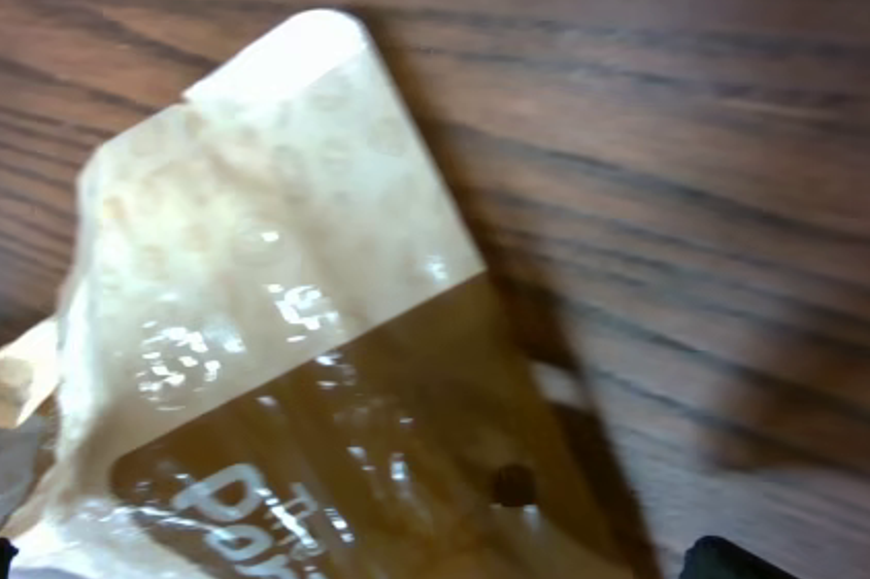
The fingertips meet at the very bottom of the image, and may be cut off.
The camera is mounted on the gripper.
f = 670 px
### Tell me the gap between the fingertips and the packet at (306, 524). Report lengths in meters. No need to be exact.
0.02

